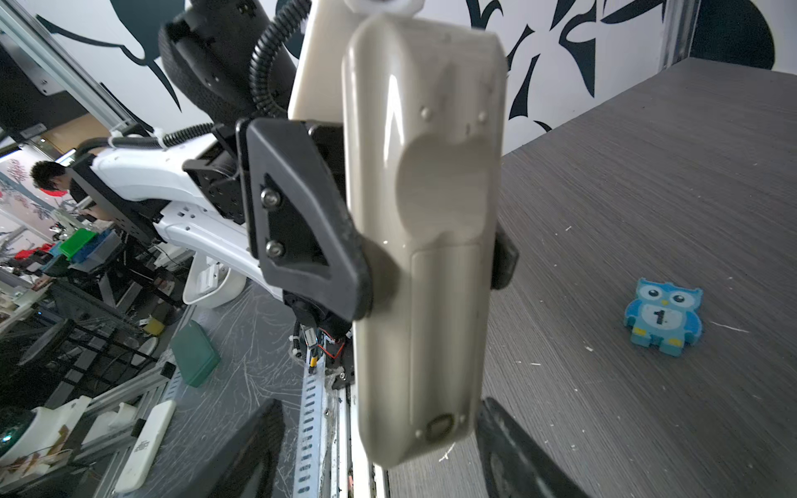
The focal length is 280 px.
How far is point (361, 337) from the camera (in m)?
0.086
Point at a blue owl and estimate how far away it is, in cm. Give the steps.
Pixel: (662, 320)
Endpoints: (658, 346), (671, 283)
Size in pixels = √((671 − 658)² + (346 − 283)²) = 64 px
Actual size ≈ 6.7 cm
Depth = focal length × actual size ÷ size in pixels = 280 × 6.7 ÷ 64 = 29.3 cm
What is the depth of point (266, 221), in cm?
11.1
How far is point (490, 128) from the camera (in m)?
0.077
